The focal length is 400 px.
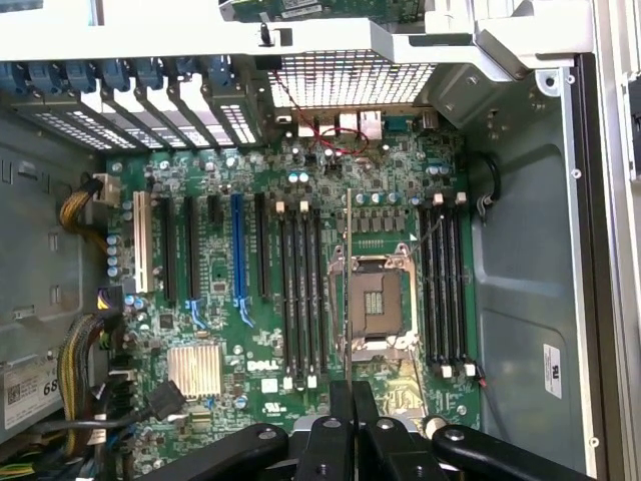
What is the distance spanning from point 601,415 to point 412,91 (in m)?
0.238

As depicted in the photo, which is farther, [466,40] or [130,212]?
[130,212]

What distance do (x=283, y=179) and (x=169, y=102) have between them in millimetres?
124

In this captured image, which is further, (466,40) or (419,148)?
(419,148)

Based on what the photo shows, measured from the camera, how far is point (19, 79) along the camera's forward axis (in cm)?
22.7

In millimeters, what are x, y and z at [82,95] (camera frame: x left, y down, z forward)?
(146, -92, 241)

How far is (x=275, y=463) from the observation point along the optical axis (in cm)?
9.0

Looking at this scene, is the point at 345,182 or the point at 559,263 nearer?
the point at 559,263

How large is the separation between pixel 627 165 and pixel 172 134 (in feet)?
1.384

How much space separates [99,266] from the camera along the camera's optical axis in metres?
0.340

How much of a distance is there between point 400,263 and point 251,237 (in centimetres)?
13.2

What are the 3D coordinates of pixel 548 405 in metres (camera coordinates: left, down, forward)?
(-0.145, 0.101, 0.247)

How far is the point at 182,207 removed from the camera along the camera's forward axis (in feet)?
1.143

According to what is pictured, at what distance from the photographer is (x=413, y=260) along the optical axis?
35.2cm

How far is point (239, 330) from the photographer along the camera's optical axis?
346mm

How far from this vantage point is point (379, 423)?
0.332ft

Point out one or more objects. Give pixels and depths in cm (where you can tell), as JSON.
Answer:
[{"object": "CPU socket", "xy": [381, 302], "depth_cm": 35.0}, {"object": "ram", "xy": [349, 281]}]

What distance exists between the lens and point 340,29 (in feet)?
0.662
